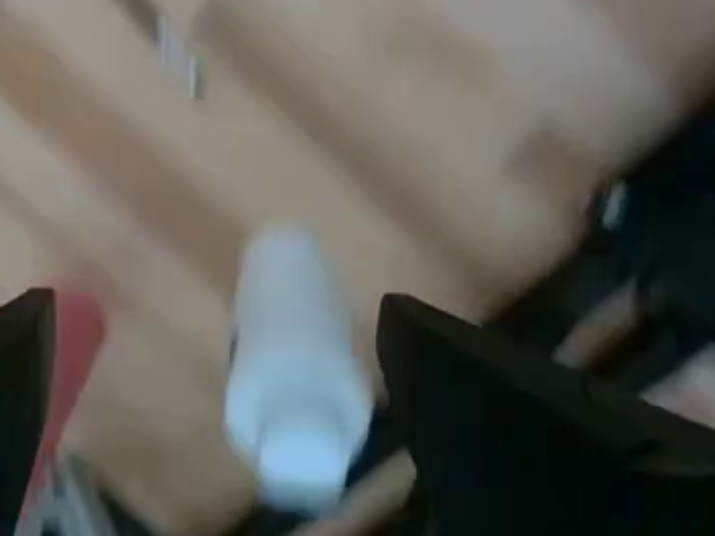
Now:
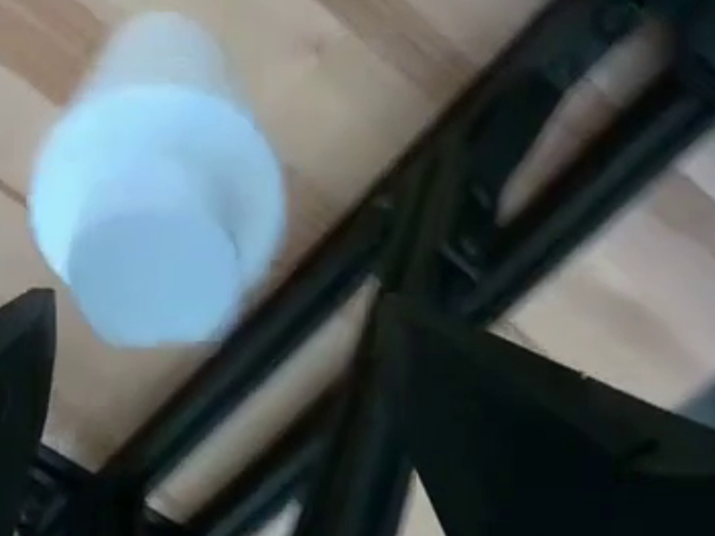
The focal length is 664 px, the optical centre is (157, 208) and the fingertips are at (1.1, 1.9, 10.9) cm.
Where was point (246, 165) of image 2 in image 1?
[346, 399]
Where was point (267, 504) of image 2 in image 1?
out of view
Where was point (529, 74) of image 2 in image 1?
[553, 305]
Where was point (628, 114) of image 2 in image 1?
[637, 331]
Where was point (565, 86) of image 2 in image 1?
[581, 312]
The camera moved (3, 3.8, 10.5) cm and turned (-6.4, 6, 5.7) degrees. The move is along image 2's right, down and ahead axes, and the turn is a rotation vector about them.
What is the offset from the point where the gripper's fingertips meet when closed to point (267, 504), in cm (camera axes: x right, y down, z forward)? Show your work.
In image 1: out of view, so can't triangulate
Depth ≈ 30.2 cm
Right of the camera = (x - centre x) × depth / focal length = (267 - 157) × 30.2 / 664 = 5.0 cm
Down from the camera = (y - centre y) × depth / focal length = (504 - 208) × 30.2 / 664 = 13.5 cm
From the fingertips = (right, down, depth) - fingertips = (5.0, 13.5, 30.2) - (1.1, 1.9, 10.9) = (3.9, 11.6, 19.3) cm
Between the fingers? no
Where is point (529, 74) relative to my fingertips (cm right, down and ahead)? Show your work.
In image 1: (553, 305)
Lens distortion: small
Corrected for the turn = (553, 305) rotated by (6.4, -6, -5.7) degrees = (465, 193)
Parallax in y = 193 - 74 = 119 px
Pixels from centre = 193 - 208 = -15 px
Depth = (focal length × move down - pixels from centre × move ahead) / parallax = (664 × 3.8 - (-15) × 10.5) / 119 = (2523.2 - (-157.5)) / 119 = 2680.7 / 119 = 22.5 cm
Right of the camera = (x - centre x) × depth / focal length = (529 - 157) × 22.5 / 664 = 12.6 cm
Down from the camera = (y - centre y) × depth / focal length = (74 - 208) × 22.5 / 664 = -4.5 cm
From the fingertips = (right, down, depth) - fingertips = (12.6, -4.5, 22.5) - (1.1, 1.9, 10.9) = (11.5, -6.4, 11.6) cm
Between the fingers? no
